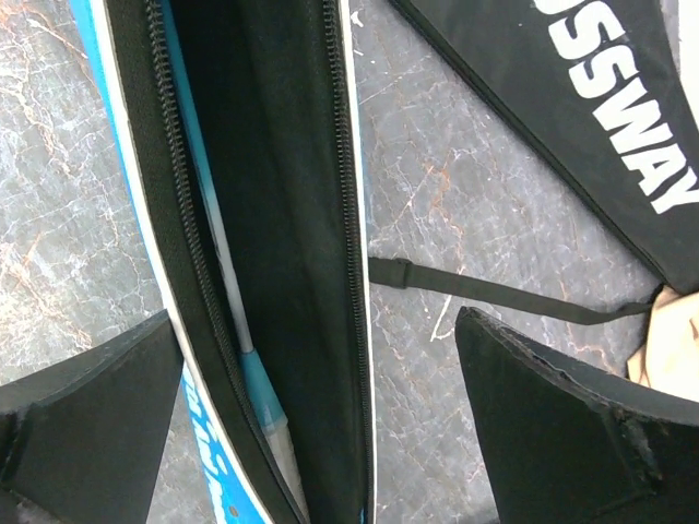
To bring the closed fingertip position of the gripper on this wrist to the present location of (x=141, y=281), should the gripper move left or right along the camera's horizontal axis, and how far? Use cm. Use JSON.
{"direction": "left", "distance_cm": 12.5}

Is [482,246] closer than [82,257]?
No

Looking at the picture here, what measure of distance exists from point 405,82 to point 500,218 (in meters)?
0.143

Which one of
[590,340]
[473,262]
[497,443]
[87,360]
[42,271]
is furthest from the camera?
[590,340]

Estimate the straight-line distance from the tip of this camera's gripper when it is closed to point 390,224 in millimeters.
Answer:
227

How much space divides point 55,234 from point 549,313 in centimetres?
41.3

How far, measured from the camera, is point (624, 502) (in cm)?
6.9

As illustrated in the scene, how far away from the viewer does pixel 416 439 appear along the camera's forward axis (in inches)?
16.07

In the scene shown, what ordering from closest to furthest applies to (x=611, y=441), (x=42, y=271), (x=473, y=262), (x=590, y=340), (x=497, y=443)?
(x=611, y=441), (x=497, y=443), (x=42, y=271), (x=473, y=262), (x=590, y=340)

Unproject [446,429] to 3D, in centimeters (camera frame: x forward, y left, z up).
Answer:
(42.0, -8.5, -14.8)

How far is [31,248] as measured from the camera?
0.267 meters

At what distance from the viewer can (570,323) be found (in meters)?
0.469

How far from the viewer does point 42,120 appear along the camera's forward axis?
26.1 centimetres

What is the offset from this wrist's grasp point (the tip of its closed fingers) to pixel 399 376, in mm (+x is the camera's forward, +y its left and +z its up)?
(242, -49, -77)

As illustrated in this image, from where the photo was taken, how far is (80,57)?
0.265 meters

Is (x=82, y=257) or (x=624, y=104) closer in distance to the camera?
(x=82, y=257)

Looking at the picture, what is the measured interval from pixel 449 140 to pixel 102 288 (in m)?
0.276

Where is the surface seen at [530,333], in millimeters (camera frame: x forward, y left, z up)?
(448, -168, -67)

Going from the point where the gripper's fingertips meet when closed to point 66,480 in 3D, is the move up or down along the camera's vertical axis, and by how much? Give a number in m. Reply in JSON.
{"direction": "down", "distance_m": 0.020}

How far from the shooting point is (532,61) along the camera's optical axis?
37.6cm

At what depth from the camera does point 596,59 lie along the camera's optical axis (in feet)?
1.275

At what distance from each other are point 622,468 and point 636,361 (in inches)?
20.48

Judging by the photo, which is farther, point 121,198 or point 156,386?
point 121,198

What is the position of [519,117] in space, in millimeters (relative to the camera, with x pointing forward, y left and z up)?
(389, -137, 117)

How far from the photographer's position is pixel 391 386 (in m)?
0.389

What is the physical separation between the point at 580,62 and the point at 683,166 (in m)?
0.153
